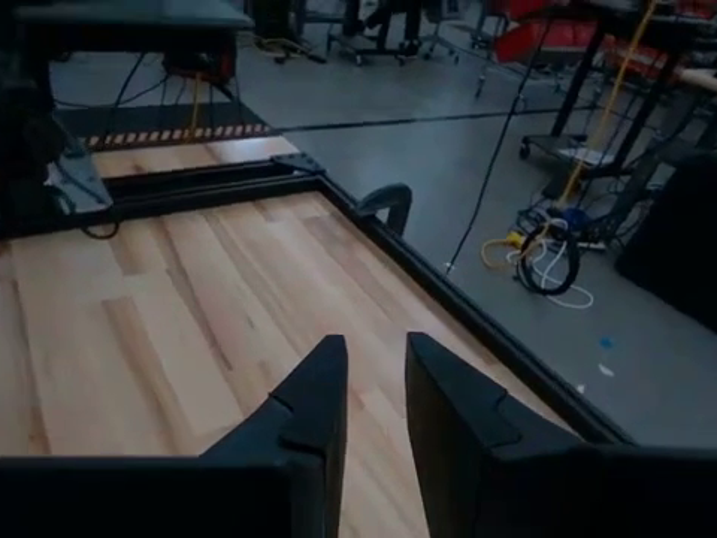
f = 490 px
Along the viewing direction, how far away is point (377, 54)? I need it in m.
4.81 m
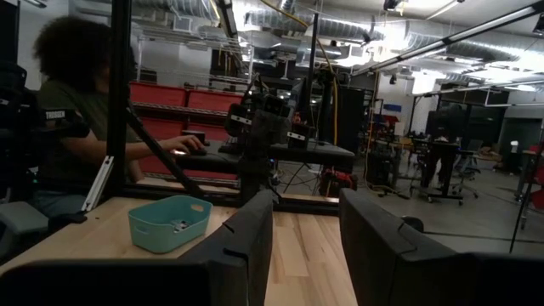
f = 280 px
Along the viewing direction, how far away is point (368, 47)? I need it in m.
4.50 m
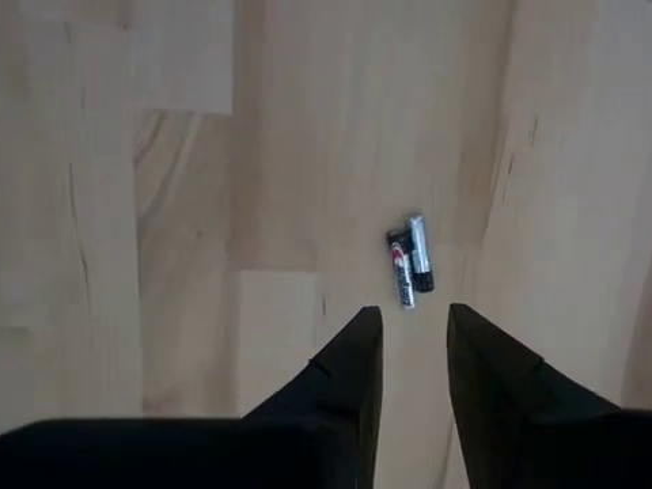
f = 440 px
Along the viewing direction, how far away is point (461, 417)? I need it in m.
0.09 m
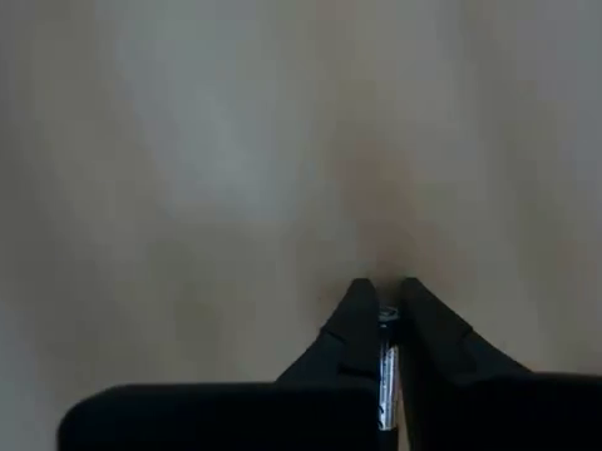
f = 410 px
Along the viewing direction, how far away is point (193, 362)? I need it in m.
0.12 m
